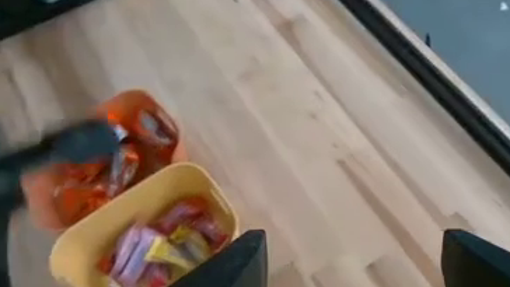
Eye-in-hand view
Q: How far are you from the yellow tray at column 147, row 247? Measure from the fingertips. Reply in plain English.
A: The Euclidean distance from the gripper fingertips to the yellow tray at column 147, row 247 is 0.368 metres.
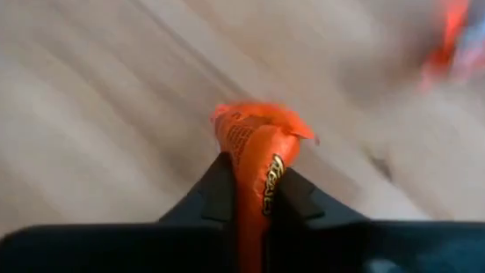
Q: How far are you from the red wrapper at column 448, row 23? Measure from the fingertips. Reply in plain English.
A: The Euclidean distance from the gripper fingertips to the red wrapper at column 448, row 23 is 0.111 metres.
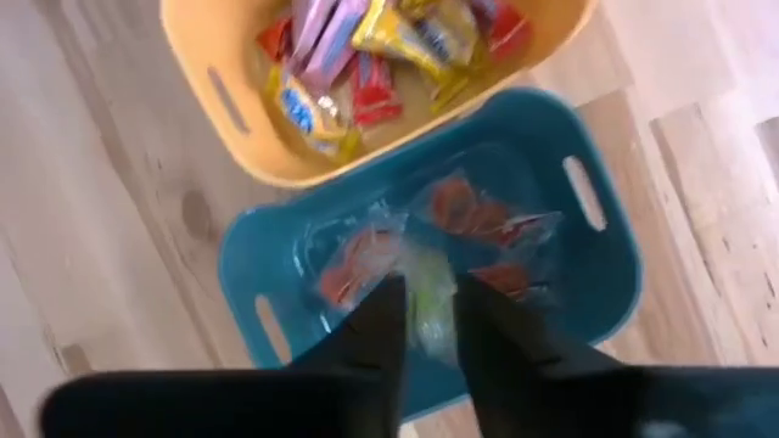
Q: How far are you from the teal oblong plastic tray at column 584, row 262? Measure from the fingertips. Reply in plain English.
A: The Euclidean distance from the gripper fingertips to the teal oblong plastic tray at column 584, row 262 is 0.093 metres.
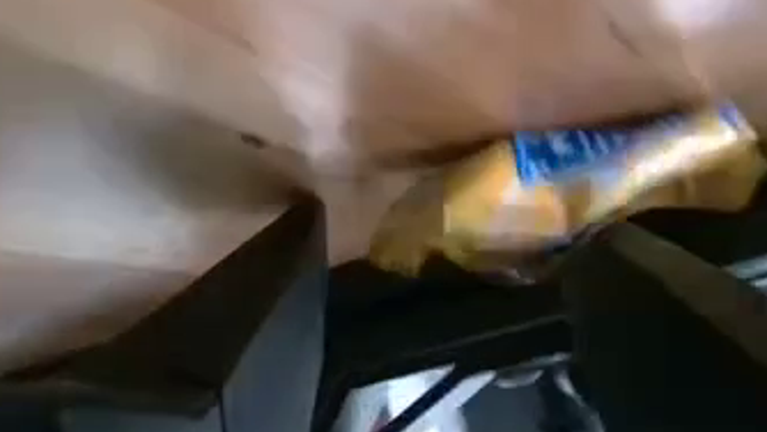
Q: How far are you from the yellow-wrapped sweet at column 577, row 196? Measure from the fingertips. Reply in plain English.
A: The Euclidean distance from the gripper fingertips to the yellow-wrapped sweet at column 577, row 196 is 0.019 metres.
